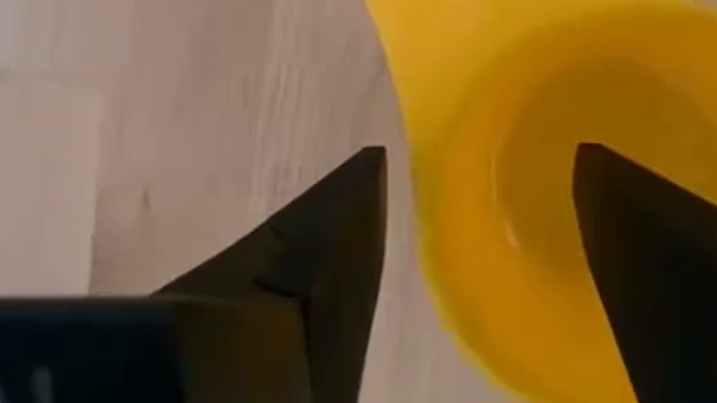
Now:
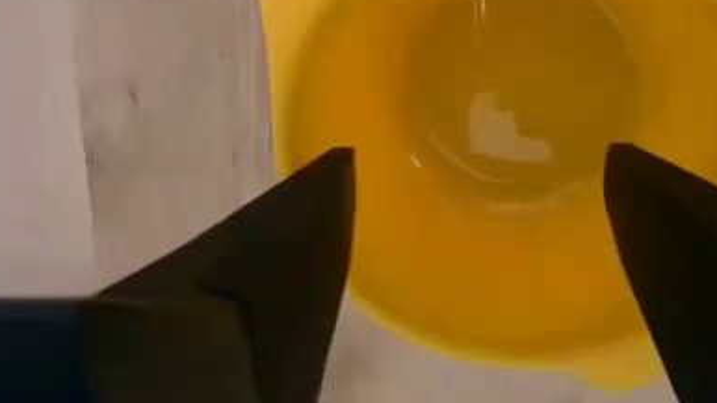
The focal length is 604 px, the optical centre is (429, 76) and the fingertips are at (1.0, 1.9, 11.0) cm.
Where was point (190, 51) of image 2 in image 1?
[207, 167]
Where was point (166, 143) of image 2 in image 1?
[169, 246]
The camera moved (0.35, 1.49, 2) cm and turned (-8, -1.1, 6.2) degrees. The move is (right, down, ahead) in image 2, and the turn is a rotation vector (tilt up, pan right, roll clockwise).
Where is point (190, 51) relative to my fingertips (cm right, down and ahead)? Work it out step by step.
Match in image 1: (207, 167)
Lens distortion: small
With the camera's turn undone = (207, 167) rotated by (8, 1.1, -6.2) degrees = (229, 104)
Parallax in y = 104 - 51 = 53 px
Pixels from centre = 104 - 76 = 28 px
Depth = (focal length * move down - pixels from centre * move ahead) / parallax = (604 * 1.49 - 28 * 2) / 53 = (899.96 - 56) / 53 = 843.96 / 53 = 15.9 cm
Right of the camera = (x - centre x) * depth / focal length = (190 - 429) * 15.9 / 604 = -6.3 cm
Down from the camera = (y - centre y) * depth / focal length = (51 - 76) * 15.9 / 604 = -0.7 cm
Offset = (right, down, depth) - fingertips = (-6.3, -0.7, 15.9) - (1.0, 1.9, 11.0) = (-7.3, -2.6, 4.9) cm
Would the fingertips close on that exact spot? no
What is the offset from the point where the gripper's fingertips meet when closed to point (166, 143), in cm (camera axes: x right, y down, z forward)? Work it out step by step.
Match in image 1: (169, 246)
Lens distortion: small
With the camera's turn undone = (169, 246) rotated by (8, 1.1, -6.2) degrees = (205, 182)
Parallax in x = 205 - 166 = 39 px
Pixels from centre = 205 - 429 = -224 px
Depth = (focal length * move right - pixels from centre * move ahead) / parallax = (604 * 0.35 - (-224) * 2) / 39 = (211.4 - (-448)) / 39 = 659.4 / 39 = 16.9 cm
Right of the camera = (x - centre x) * depth / focal length = (166 - 429) * 16.9 / 604 = -7.4 cm
Down from the camera = (y - centre y) * depth / focal length = (143 - 76) * 16.9 / 604 = 1.9 cm
Offset = (right, down, depth) - fingertips = (-7.4, 1.9, 16.9) - (1.0, 1.9, 11.0) = (-8.4, 0.0, 5.9) cm
Would the fingertips close on that exact spot? no
